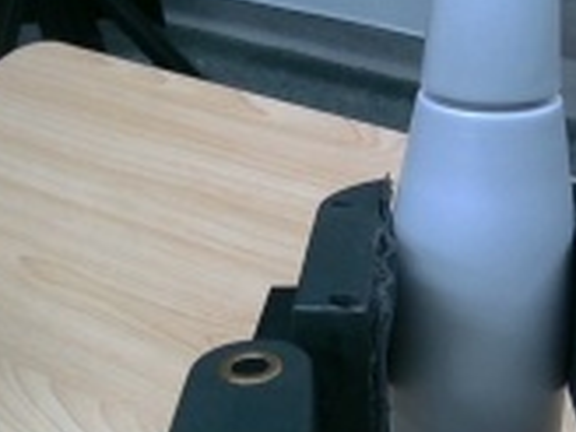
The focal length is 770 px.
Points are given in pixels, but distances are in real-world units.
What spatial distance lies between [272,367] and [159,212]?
0.390 metres

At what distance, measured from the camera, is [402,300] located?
3.59 inches

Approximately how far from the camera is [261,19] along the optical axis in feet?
5.270

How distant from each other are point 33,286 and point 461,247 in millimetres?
375

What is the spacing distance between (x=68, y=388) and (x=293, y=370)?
1.080ft

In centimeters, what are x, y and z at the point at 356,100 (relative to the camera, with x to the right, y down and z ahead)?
(13.4, -22.0, 144.4)

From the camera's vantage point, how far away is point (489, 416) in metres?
0.091

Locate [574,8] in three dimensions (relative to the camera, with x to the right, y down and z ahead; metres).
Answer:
(0.633, -0.459, 1.603)

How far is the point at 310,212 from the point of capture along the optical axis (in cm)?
44.0

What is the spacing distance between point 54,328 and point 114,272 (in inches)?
1.64

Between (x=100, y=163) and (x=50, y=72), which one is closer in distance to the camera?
(x=100, y=163)

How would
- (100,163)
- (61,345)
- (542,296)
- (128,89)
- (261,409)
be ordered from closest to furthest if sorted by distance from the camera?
(261,409), (542,296), (61,345), (100,163), (128,89)

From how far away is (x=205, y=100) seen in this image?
0.529m

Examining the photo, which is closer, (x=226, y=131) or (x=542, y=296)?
(x=542, y=296)

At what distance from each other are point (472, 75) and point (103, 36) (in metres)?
1.607

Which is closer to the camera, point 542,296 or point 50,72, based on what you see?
point 542,296

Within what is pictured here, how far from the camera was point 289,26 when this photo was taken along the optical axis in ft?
5.186

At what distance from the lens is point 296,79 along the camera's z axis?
4.955ft

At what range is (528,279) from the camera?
0.085 meters

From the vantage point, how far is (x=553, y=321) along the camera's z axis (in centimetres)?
8.8

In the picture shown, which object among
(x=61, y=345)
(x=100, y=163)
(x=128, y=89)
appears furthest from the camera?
(x=128, y=89)

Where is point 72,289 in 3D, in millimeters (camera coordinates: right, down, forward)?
(-110, 38, 420)
